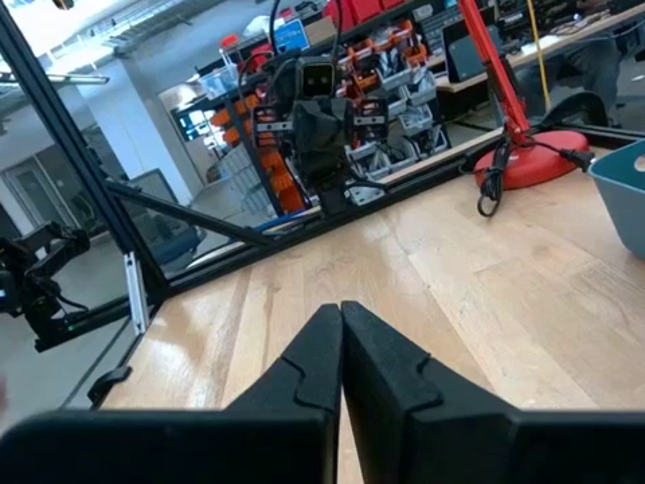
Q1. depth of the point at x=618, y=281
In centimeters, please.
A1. Around 36.1 centimeters.

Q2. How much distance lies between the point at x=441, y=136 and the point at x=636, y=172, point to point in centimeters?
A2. Best guess: 210.8 centimeters.

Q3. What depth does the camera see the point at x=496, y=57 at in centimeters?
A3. It's 62.4 centimeters away.

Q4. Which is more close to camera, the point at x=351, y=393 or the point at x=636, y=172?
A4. The point at x=351, y=393.

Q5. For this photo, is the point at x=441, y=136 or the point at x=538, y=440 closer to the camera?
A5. Closer: the point at x=538, y=440

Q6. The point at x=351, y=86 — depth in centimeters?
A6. Somewhere near 228.9 centimeters.

